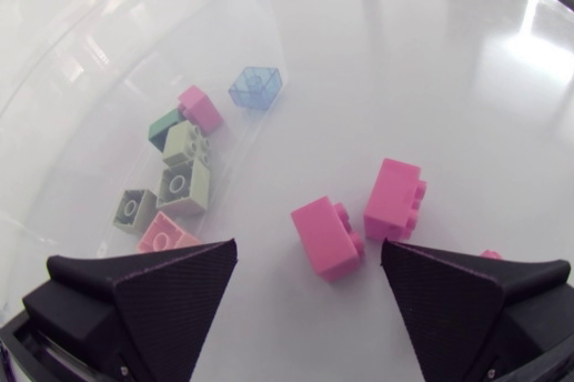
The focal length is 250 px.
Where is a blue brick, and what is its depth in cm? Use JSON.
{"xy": [255, 88], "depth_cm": 18.8}
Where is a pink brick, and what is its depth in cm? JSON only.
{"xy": [399, 188], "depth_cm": 10.8}
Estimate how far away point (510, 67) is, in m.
0.167
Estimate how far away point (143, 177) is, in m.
0.202
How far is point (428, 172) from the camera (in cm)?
14.0
